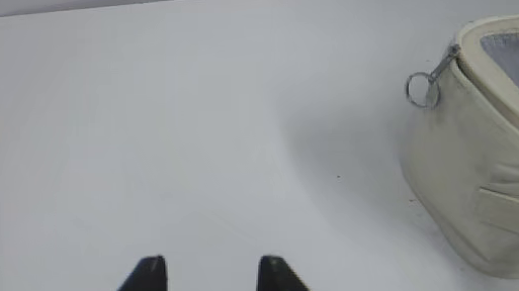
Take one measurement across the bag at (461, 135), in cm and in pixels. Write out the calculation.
Actual size ≈ 17.5 cm
Edges: (461, 29), (461, 257)
Size in pixels = 257 - 29 = 228 px
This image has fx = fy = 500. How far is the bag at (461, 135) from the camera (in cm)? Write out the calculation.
Distance = focal length · actual size / size in pixels = 500 · 17.5 / 228 = 38.4 cm
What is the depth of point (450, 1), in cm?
65.3
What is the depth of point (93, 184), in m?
0.468
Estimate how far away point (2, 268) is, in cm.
41.0
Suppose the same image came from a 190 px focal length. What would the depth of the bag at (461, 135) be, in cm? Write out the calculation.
Distance = focal length · actual size / size in pixels = 190 · 17.5 / 228 = 14.6 cm
